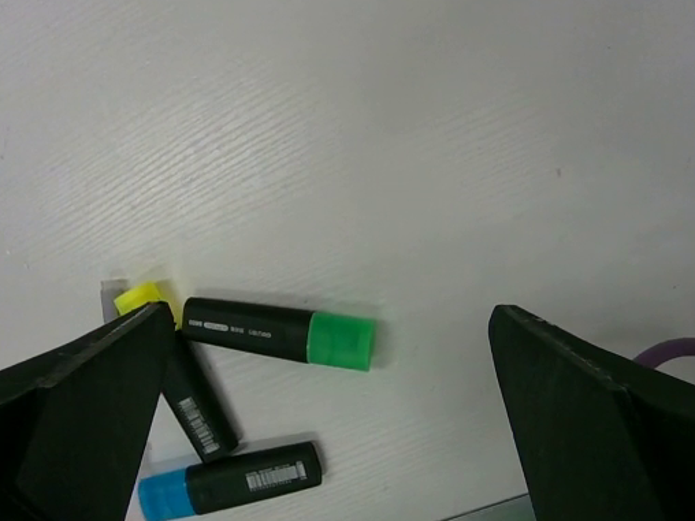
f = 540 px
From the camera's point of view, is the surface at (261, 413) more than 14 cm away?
Yes.
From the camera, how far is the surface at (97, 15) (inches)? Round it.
It's about 12 in away.
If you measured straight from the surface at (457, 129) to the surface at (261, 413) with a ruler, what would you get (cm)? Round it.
About 18 cm, straight-line.
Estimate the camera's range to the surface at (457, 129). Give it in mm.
Approximately 267 mm.
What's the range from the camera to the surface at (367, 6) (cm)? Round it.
I'd say 27 cm.
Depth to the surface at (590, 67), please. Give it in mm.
The camera is 254 mm from the surface at (590, 67).
